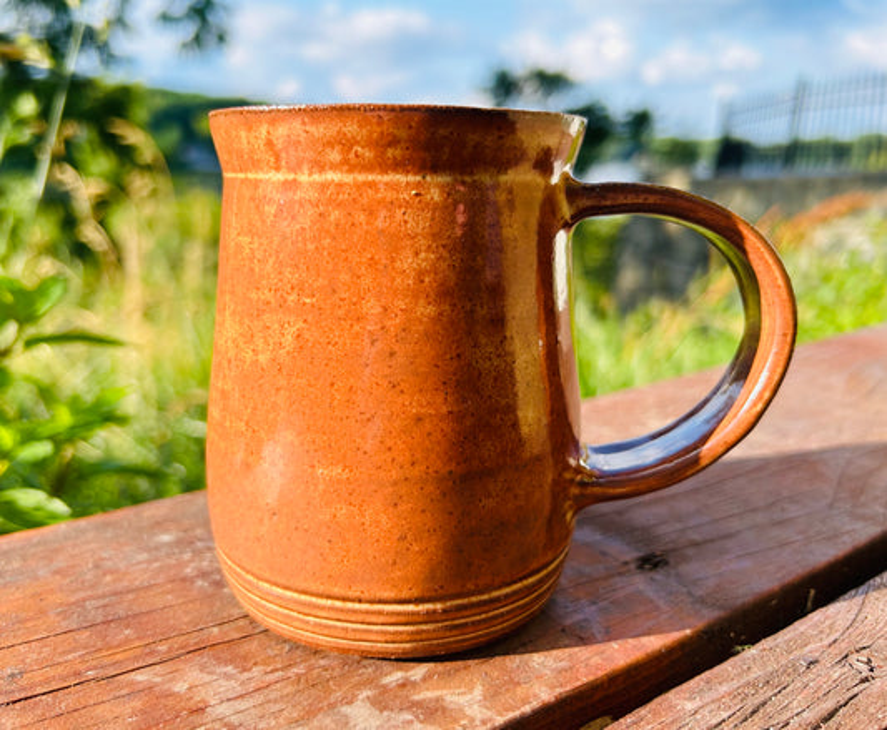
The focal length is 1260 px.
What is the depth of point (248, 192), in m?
0.281
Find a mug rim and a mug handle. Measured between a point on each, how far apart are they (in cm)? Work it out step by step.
Mug rim: pixel (391, 112), depth: about 26.0 cm
Mug handle: pixel (738, 376), depth: about 31.1 cm
Offset across the image: about 10.0 cm
Depth offset = 31.1 - 26.0 = 5.1 cm
Straight-line distance = sqrt(offset across the image^2 + depth offset^2) = sqrt(10.0^2 + 5.1^2) = 11.2 cm
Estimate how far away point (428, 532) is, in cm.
27.7
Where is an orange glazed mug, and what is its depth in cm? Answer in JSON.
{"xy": [426, 369], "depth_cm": 27.1}
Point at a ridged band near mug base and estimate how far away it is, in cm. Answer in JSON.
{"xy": [393, 616], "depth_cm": 28.3}
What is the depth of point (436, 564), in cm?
28.0
